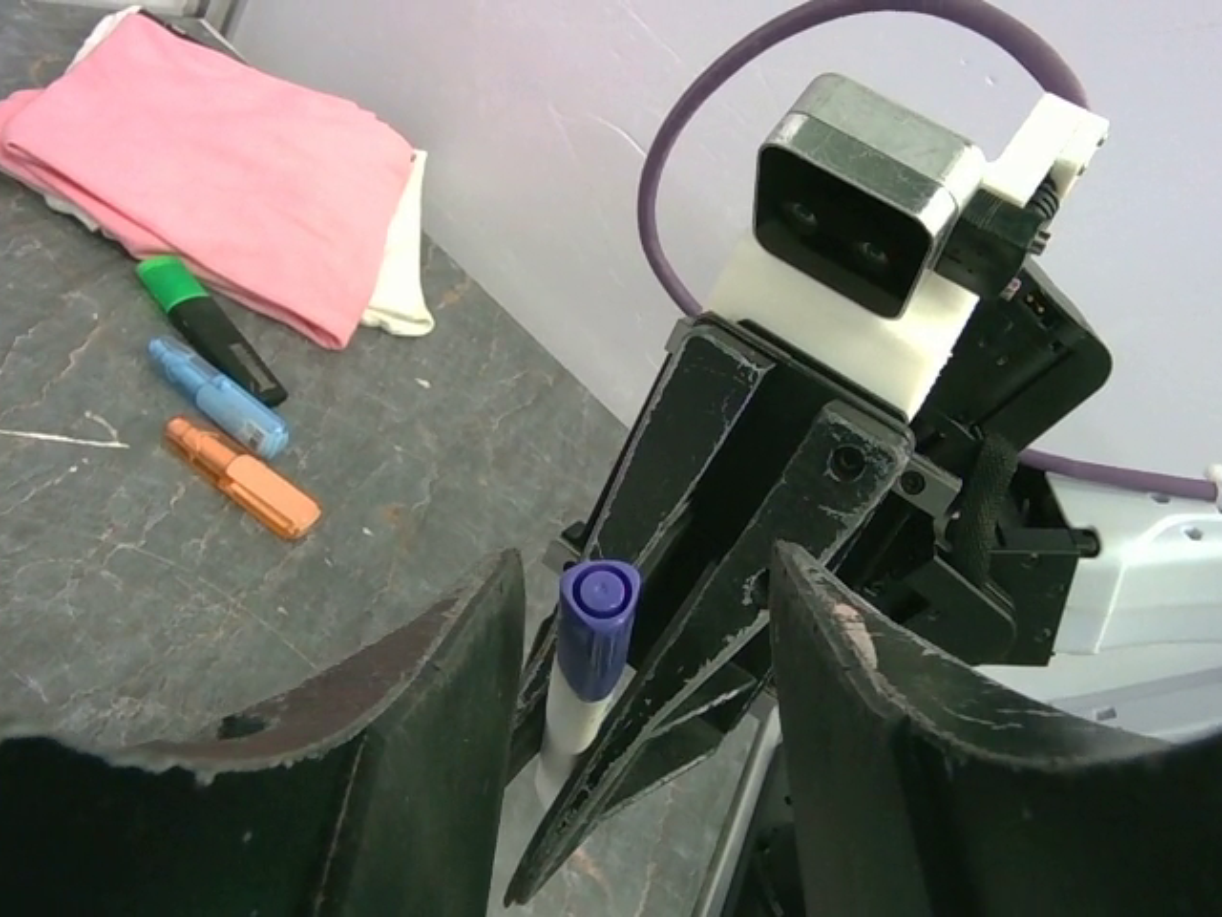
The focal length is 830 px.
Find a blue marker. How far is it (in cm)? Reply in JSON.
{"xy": [216, 394], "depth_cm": 42.5}
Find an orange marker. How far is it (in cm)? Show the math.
Position in the image: (239, 476)
Opposite edges: (168, 422), (310, 528)
Apparent size = sqrt((310 - 168)^2 + (528 - 422)^2) = 177 px
Actual size ≈ 8.6 cm
Distance from the camera = focal length * actual size / apparent size = 830 * 8.6 / 177 = 40.3 cm
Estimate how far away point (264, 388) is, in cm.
45.6
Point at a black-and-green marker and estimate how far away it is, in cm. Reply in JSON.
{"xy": [212, 327], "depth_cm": 45.6}
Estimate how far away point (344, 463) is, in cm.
47.6
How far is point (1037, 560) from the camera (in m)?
0.28
